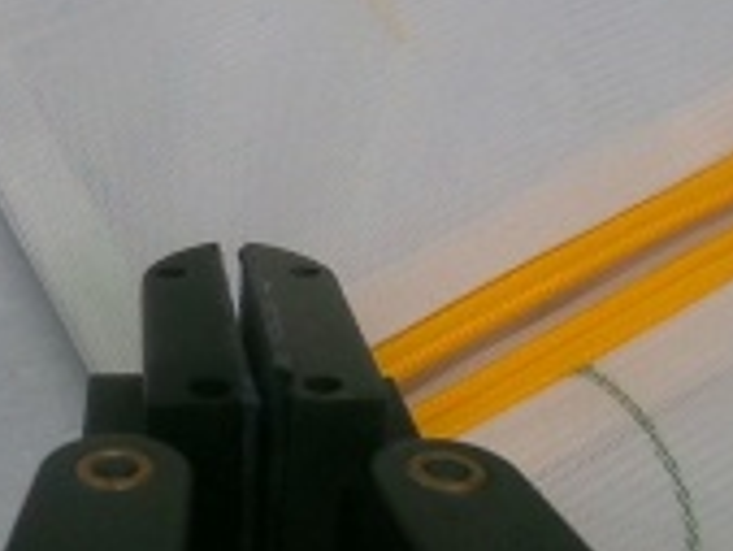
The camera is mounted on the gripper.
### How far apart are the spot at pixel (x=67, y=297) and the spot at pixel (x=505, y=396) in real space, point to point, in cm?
Straight-line distance, the spot at pixel (x=67, y=297) to the spot at pixel (x=505, y=396): 5.6 centimetres.

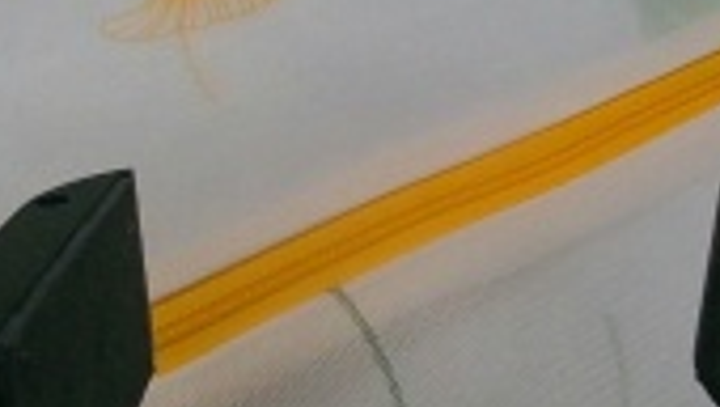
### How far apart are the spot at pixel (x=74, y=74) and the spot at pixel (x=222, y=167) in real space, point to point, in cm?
Straight-line distance, the spot at pixel (x=74, y=74) to the spot at pixel (x=222, y=167): 3.6 centimetres.

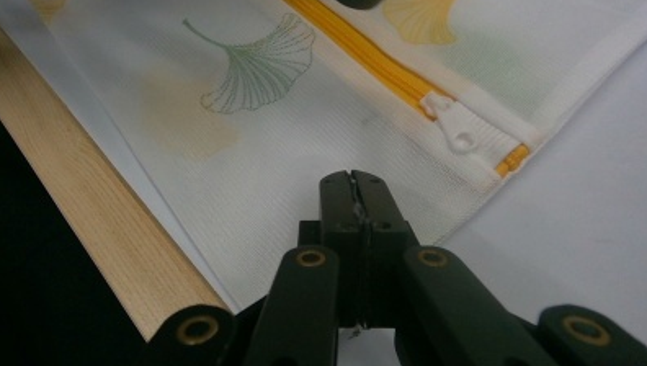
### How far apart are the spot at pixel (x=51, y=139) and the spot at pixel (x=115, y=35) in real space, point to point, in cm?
Straight-line distance, the spot at pixel (x=51, y=139) to the spot at pixel (x=115, y=35): 6.2 centimetres.

